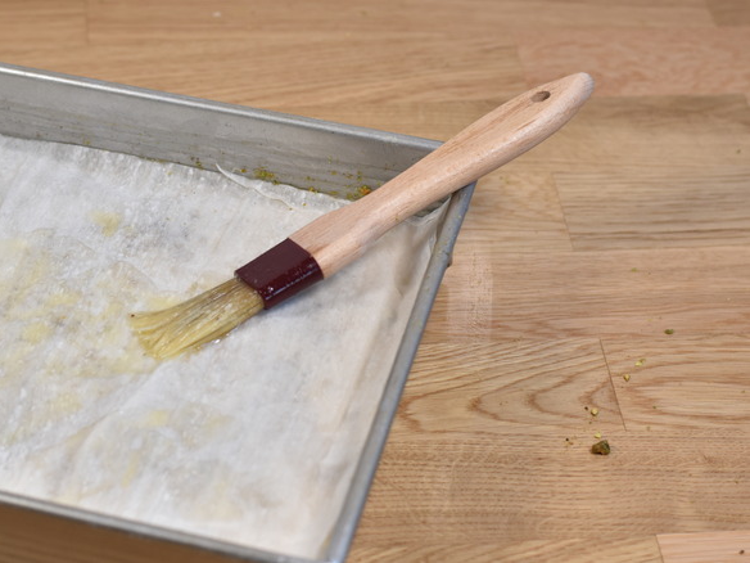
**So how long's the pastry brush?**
20.5 centimeters

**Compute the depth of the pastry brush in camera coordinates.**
69.4 centimeters

